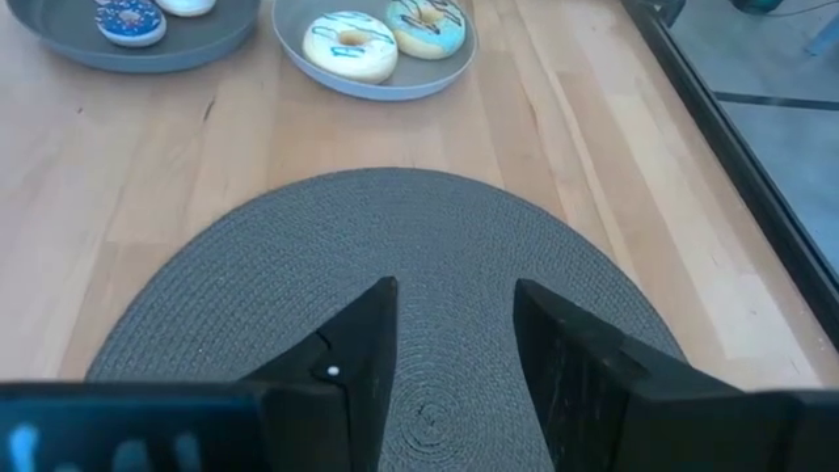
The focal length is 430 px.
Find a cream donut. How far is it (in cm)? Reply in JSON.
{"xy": [350, 47], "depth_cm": 35.9}
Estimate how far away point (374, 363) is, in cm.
7.2
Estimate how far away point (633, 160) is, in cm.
39.4
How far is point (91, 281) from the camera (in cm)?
24.7
